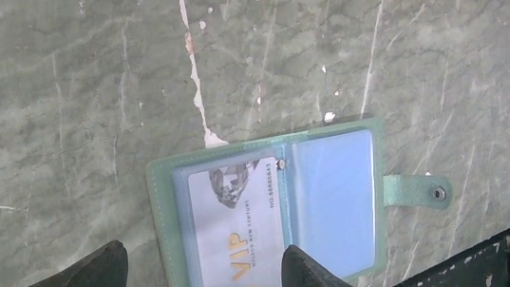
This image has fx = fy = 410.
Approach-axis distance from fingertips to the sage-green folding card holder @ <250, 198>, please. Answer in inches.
2.4 in
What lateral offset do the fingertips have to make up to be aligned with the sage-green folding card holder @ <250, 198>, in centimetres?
2.2 cm right
